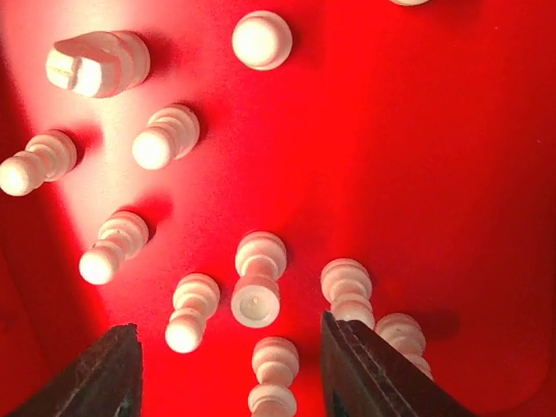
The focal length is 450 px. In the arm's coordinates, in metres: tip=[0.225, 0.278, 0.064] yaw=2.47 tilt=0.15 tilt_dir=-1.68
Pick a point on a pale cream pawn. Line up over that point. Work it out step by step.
Pale cream pawn: pixel (38, 165)
Going straight down, the gripper lands at: (249, 288)
Gap right in the image ≈ -0.060 m
Gap up in the image ≈ 0.031 m
Image right, in the arm's axes = (cos(yaw), sin(yaw)) = (cos(2.47), sin(2.47)) = (-0.783, 0.622)
Image up, in the arm's axes = (-sin(yaw), cos(yaw)) = (-0.622, -0.783)
Move = gap right × image right + gap up × image up = -0.060 × (-0.783, 0.622) + 0.031 × (-0.622, -0.783) = (0.028, -0.062) m
Goal = tip + move = (0.225, 0.278) + (0.028, -0.062) = (0.253, 0.216) m
Length of the move = √(0.028² + (-0.062)²) = 0.068 m
Lined up before the move (within 0.02 m)? 0.068 ≥ 0.02, so no
